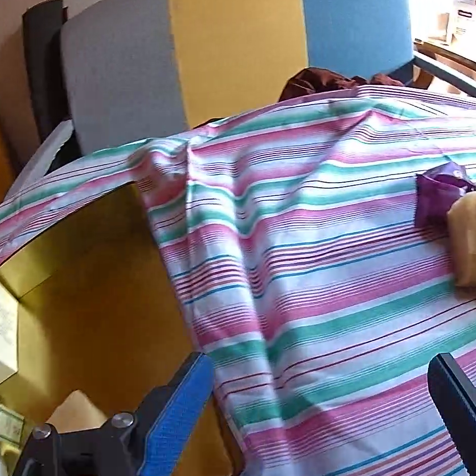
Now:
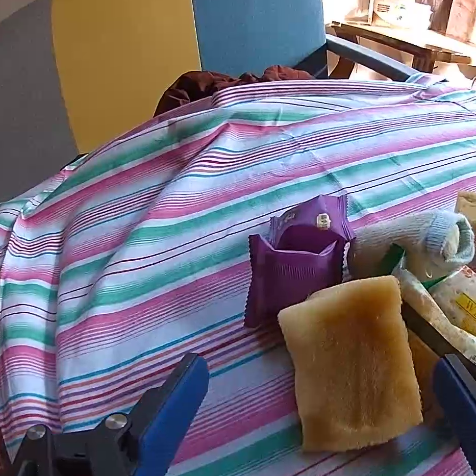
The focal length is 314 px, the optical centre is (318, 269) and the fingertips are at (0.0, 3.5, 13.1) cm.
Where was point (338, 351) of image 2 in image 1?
out of view
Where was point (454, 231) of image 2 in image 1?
out of view
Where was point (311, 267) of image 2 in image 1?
[457, 194]
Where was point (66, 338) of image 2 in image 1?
[271, 221]
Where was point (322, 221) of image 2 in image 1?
[457, 174]
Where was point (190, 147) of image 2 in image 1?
[345, 121]
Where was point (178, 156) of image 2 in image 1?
[336, 126]
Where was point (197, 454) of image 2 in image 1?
[390, 293]
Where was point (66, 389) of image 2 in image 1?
[277, 251]
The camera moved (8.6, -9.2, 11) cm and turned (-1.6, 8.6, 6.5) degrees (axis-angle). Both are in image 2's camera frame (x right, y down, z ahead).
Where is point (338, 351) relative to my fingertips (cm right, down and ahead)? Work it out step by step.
Match in image 1: out of view, so can't triangulate
Depth: about 12.8 cm
Right of the camera: about 0.8 cm
Down from the camera: about 3.5 cm
Offset = (right, down, depth) - fingertips = (0.8, 3.5, 12.8) - (0.0, 3.5, 13.1) = (0.8, 0.0, -0.3) cm
If I closed now, would that point be between the fingertips? yes
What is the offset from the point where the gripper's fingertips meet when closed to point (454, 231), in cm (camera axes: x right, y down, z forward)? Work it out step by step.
Match in image 1: out of view, so can't triangulate
Depth: about 16.3 cm
Right of the camera: about 7.6 cm
Down from the camera: about -2.1 cm
Offset = (right, down, depth) - fingertips = (7.6, -2.1, 16.3) - (0.0, 3.5, 13.1) = (7.6, -5.6, 3.2) cm
If I closed now, would that point be between the fingertips? no
